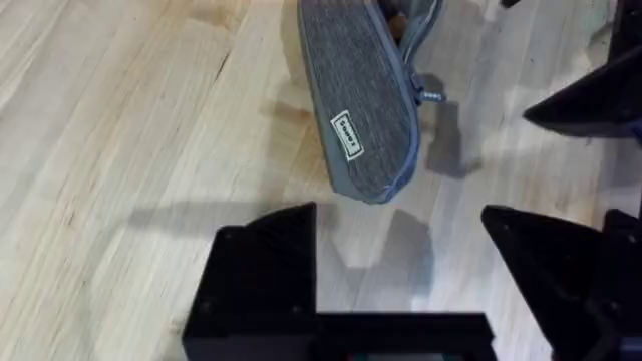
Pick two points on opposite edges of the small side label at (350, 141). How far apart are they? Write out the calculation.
Real span ≈ 3.7 cm
Opposite edges: (339, 115), (357, 157)
Apparent span = √((357 - 339)² + (157 - 115)²) = 46 px
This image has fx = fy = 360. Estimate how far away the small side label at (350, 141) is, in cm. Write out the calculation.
Distance from the camera = focal length × real span / apparent span = 360 × 3.7 / 46 = 29.0 cm
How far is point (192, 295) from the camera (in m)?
0.290
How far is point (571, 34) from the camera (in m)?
0.410
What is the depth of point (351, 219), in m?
0.326
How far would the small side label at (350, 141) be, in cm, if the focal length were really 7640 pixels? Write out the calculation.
Distance from the camera = focal length × real span / apparent span = 7640 × 3.7 / 46 = 614.5 cm
